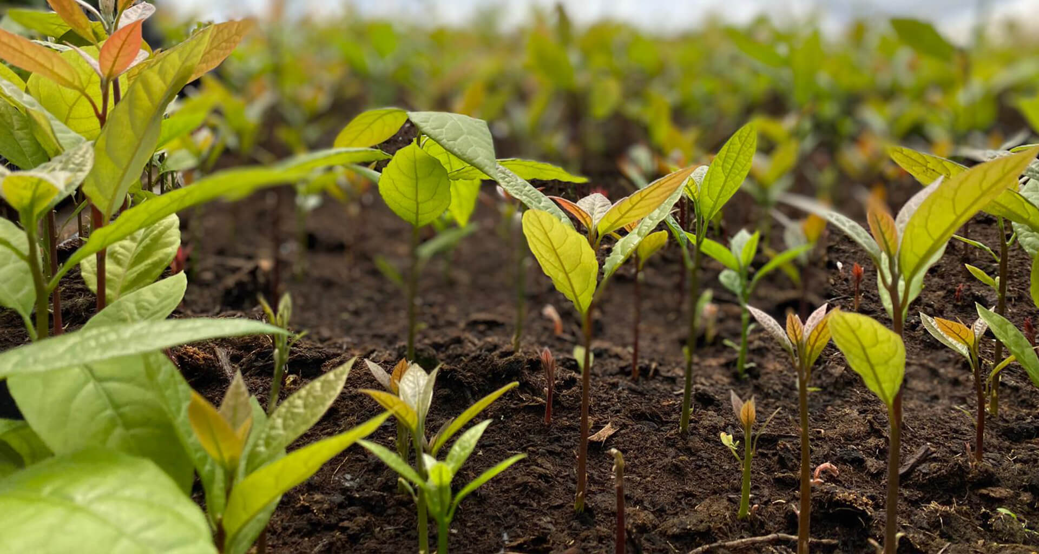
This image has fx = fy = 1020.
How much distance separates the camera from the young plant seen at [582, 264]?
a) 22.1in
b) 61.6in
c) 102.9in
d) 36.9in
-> a
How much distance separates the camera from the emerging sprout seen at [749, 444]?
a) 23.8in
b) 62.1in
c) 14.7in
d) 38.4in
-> a
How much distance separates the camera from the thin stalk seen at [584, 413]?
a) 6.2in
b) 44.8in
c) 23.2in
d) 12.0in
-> c
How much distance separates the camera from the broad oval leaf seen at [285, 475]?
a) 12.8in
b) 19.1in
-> b
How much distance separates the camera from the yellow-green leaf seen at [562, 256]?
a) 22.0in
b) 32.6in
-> a
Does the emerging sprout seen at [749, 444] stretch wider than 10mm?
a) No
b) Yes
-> b
